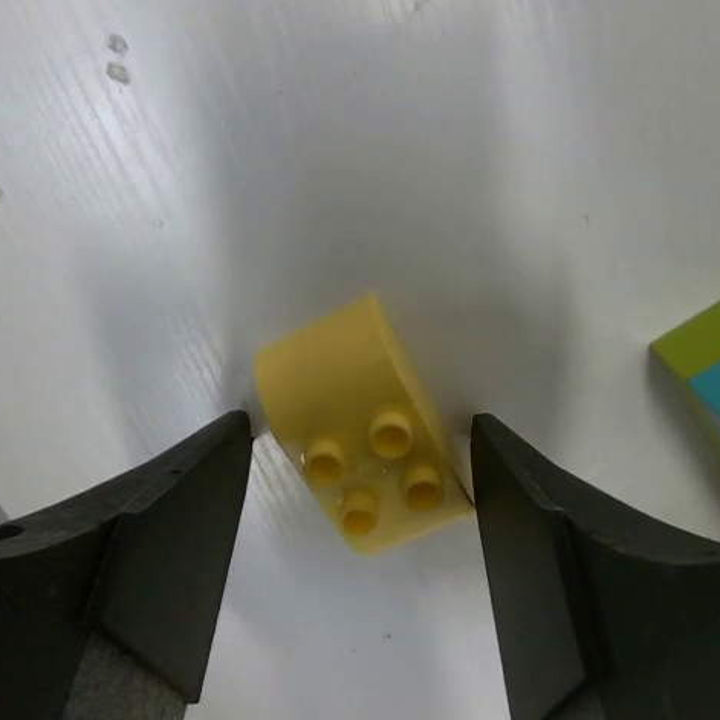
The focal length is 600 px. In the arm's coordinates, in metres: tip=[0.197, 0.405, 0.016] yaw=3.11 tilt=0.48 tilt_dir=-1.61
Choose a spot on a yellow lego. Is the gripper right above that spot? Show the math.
Yellow lego: pixel (356, 422)
Spot straight below the gripper: (358, 425)
Error right in the image ≈ 0.001 m
Error up in the image ≈ 0.010 m
Image right, in the arm's axes = (cos(yaw), sin(yaw)) = (cos(3.11), sin(3.11)) = (-1.000, 0.032)
Image up, in the arm's axes = (-sin(yaw), cos(yaw)) = (-0.032, -1.000)
Move = error right * image right + error up * image up = 0.001 * (-1.000, 0.032) + 0.010 * (-0.032, -1.000) = (-0.001, -0.010) m
Target = tip + move = (0.197, 0.405) + (-0.001, -0.010) = (0.196, 0.395) m
Length of the move = sqrt((-0.001)^2 + (-0.010)^2) = 0.010 m
Lined up (within 0.02 m)? 0.010 < 0.02, so yes
